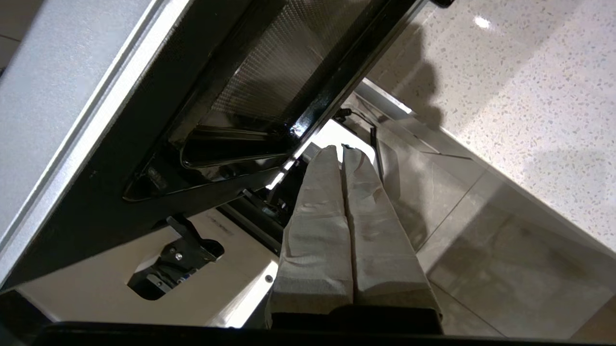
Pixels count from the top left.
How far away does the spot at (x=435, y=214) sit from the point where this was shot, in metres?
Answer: Around 1.133 metres.
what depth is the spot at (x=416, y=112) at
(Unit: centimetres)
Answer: Approximately 32.4 centimetres.
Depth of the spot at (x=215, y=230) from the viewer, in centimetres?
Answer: Approximately 39.2 centimetres.
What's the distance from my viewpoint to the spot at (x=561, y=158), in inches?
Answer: Roughly 11.8 inches from the viewpoint.
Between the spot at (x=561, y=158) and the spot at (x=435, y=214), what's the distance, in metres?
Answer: Looks like 0.875 metres.
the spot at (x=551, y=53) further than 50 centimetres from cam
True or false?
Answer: False
